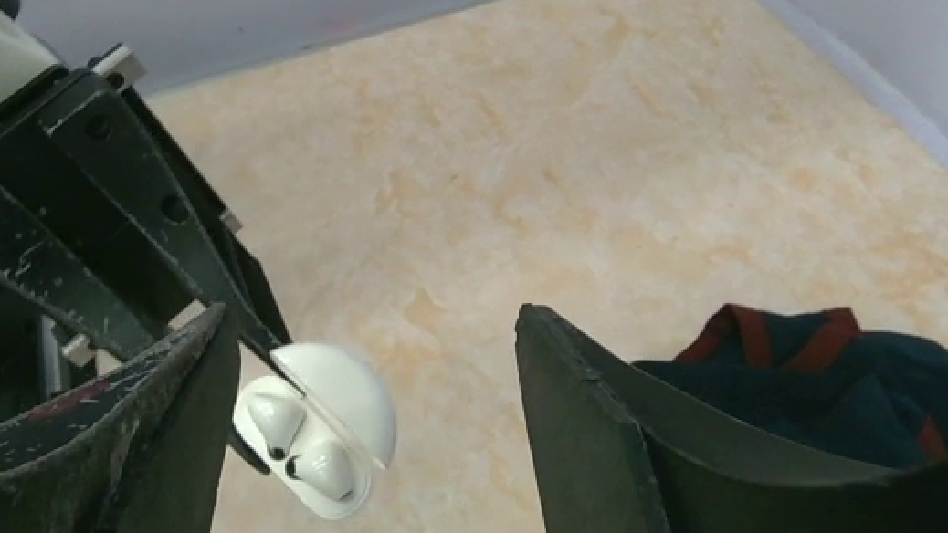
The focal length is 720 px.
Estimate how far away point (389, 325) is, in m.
0.538
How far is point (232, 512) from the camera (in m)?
0.462
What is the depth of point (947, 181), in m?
0.590
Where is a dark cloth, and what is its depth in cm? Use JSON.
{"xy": [886, 398], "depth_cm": 41.2}
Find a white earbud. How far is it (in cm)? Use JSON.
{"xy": [278, 415], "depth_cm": 20.3}
